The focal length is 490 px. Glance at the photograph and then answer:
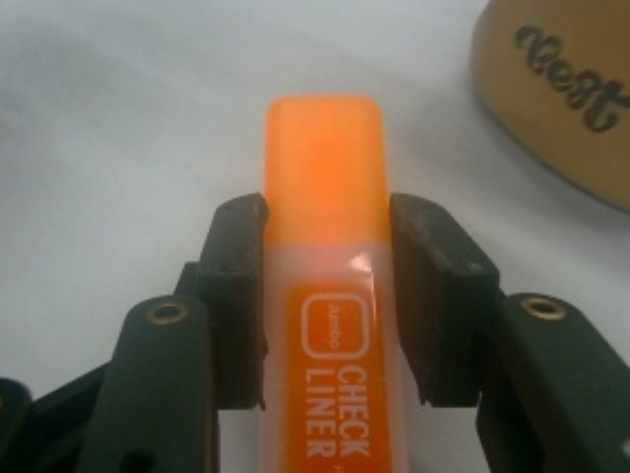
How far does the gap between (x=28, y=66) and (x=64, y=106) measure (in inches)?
1.16

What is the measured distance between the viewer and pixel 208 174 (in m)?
0.15

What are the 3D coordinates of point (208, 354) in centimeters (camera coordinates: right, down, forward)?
(-1.3, 1.5, 6.1)

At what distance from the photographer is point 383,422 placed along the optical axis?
0.246ft

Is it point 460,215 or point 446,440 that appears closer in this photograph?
point 446,440

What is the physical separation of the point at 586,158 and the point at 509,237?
0.03 meters

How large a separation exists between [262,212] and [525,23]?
0.08 m

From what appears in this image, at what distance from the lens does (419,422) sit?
10.8 centimetres

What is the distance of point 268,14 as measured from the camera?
18.2cm

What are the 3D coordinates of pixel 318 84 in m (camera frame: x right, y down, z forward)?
(0.001, -0.050, 0.163)

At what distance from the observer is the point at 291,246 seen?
0.08 metres

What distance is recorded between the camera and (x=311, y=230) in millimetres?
85

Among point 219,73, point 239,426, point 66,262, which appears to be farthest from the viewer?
point 219,73

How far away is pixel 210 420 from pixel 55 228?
110 millimetres

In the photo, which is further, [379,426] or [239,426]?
[239,426]

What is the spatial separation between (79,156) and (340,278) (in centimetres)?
11.1

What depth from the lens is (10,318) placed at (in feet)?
0.41

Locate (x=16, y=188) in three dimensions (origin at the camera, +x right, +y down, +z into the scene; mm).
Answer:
(-93, -15, 148)

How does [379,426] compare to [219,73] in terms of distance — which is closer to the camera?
[379,426]

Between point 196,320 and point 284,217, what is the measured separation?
1.08 inches

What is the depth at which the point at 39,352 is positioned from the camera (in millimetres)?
122

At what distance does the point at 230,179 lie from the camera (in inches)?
5.71

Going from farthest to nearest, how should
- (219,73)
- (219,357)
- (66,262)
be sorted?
(219,73) > (66,262) > (219,357)
